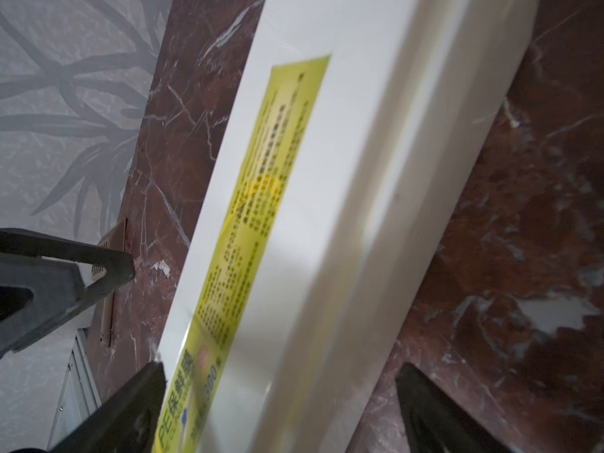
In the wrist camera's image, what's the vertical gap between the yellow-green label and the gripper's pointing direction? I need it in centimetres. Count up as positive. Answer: +9.1
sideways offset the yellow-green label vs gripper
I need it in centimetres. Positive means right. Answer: +0.5
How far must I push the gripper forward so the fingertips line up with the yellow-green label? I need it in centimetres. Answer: 3.9
